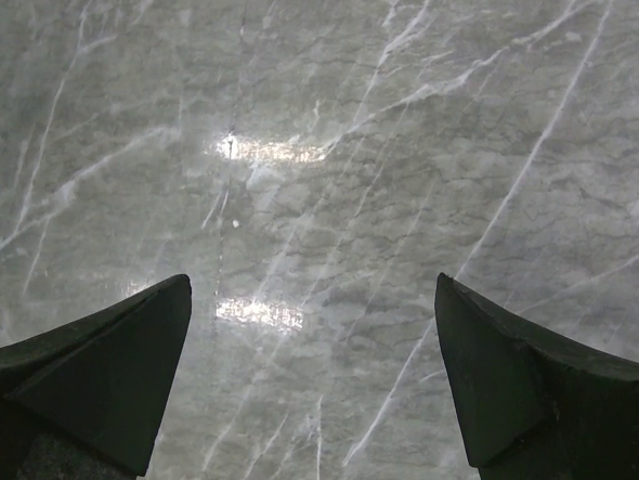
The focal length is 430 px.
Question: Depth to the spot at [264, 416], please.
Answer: 0.285 m

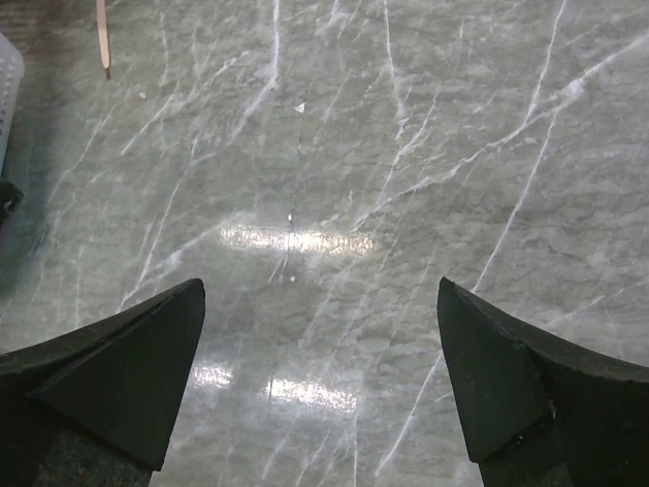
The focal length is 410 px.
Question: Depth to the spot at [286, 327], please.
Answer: 0.357 m

